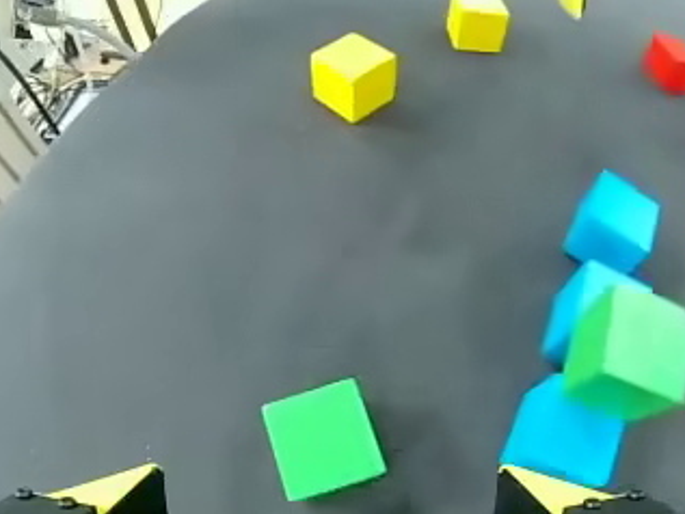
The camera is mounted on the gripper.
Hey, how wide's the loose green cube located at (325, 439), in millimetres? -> 30 mm
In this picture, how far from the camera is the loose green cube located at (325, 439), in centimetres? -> 12.8 cm
